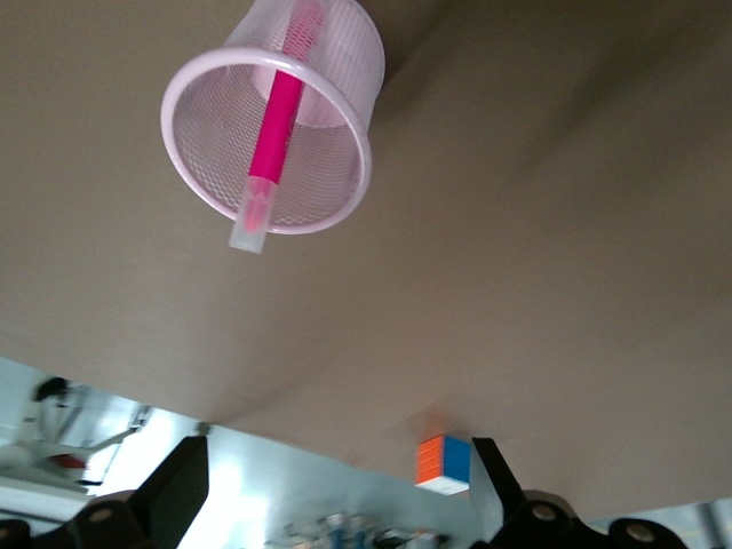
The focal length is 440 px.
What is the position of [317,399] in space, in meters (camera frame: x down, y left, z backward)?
(0.166, 0.072, -0.611)

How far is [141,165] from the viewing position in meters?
0.31

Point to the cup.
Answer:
(343, 79)

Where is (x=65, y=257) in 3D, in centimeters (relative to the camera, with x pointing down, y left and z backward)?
(-2.0, 28.3, -41.0)

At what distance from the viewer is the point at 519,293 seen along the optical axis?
0.39 metres

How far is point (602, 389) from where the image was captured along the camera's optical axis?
1.669ft

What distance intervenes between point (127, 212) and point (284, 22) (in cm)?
24.5

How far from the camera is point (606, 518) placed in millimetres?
999

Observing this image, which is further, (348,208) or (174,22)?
(174,22)

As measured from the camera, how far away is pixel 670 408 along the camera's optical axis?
0.53 metres

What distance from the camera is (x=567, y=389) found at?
1.698 feet

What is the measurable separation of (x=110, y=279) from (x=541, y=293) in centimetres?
40.6

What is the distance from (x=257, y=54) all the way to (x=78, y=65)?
0.18 m

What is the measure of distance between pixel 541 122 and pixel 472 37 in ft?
0.22

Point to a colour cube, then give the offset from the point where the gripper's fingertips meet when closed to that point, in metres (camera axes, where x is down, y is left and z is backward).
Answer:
(445,464), offset (0.207, -0.120, -0.476)

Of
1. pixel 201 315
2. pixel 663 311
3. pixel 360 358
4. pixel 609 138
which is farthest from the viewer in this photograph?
pixel 360 358

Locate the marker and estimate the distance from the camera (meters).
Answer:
[279,125], 0.177 meters

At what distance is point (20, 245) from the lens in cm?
40.3

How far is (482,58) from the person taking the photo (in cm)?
23.3

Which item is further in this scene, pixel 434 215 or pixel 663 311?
pixel 663 311
